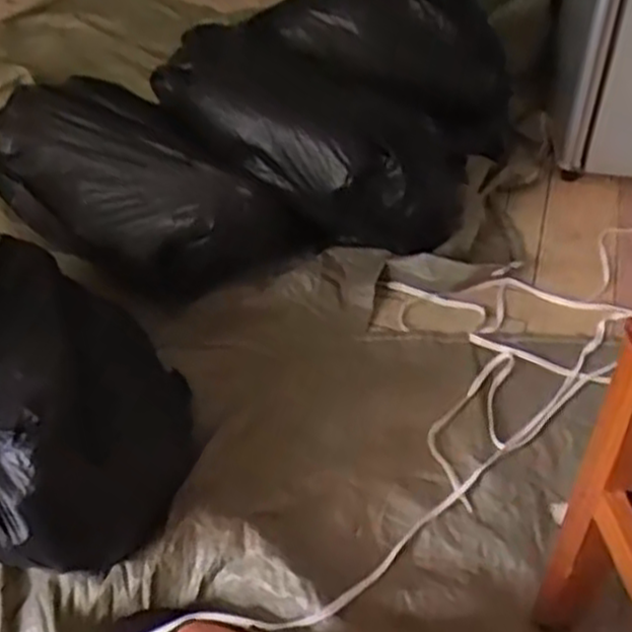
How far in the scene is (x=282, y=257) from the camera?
1.212 metres

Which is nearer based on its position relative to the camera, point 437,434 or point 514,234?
point 437,434

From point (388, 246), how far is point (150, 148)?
1.259 ft

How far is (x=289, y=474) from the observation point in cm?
95.0

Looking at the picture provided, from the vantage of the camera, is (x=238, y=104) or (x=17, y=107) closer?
(x=238, y=104)

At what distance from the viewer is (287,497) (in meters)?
0.921

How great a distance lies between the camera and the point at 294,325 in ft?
3.809

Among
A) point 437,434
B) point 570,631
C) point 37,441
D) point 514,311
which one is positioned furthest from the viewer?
point 514,311

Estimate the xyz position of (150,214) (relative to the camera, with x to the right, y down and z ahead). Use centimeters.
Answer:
(-24.1, -14.8, 114.3)

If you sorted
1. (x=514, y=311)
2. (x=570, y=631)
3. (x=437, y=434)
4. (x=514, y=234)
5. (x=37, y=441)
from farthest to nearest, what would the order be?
1. (x=514, y=234)
2. (x=514, y=311)
3. (x=437, y=434)
4. (x=570, y=631)
5. (x=37, y=441)

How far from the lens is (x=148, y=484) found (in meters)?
0.841

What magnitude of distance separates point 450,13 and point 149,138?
0.518 m

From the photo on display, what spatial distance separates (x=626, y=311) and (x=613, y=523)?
62.5 centimetres

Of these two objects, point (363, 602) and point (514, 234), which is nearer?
point (363, 602)

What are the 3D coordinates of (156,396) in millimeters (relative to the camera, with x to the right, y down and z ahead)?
(-185, 93, 911)

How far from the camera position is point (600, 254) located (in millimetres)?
1291

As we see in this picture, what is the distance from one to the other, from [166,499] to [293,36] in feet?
2.586

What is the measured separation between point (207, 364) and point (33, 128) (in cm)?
45.8

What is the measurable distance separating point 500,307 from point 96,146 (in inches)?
25.78

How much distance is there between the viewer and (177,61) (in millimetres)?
1157

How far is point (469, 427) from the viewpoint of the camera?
1.007 m

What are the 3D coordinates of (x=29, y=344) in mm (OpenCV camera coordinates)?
(-289, 29, 791)

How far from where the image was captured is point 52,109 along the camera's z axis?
3.941 feet
